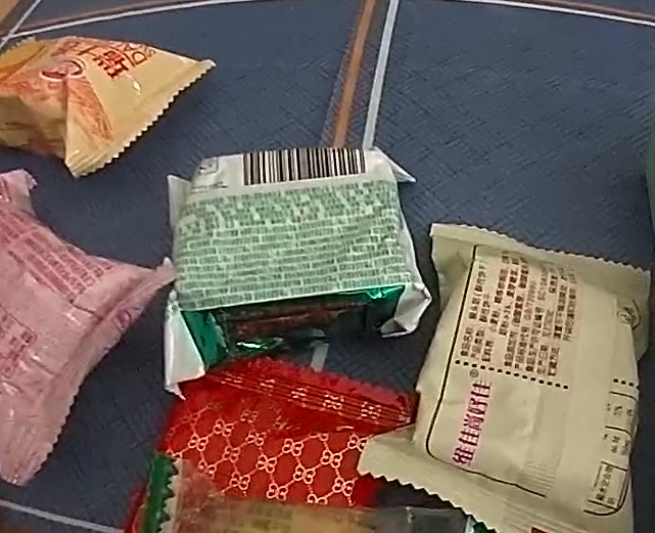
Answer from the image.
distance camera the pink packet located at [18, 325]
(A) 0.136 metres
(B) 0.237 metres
(A) 0.136 metres
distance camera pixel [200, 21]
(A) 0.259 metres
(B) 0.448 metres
(A) 0.259 metres
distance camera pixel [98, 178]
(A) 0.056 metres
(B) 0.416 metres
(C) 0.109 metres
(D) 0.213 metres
(D) 0.213 metres
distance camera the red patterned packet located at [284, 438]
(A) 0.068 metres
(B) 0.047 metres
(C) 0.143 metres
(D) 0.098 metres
(C) 0.143 metres
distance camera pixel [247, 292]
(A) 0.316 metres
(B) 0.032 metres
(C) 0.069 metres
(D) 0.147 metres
(D) 0.147 metres
